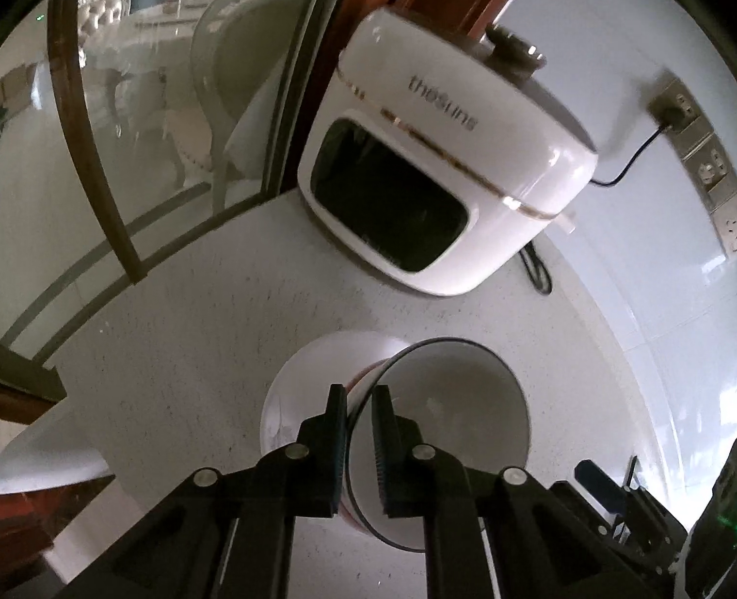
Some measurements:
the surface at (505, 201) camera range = 17 cm
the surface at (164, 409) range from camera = 18 cm
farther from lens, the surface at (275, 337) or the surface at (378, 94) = the surface at (275, 337)
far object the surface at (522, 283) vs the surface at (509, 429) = the surface at (522, 283)
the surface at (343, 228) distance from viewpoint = 24 cm
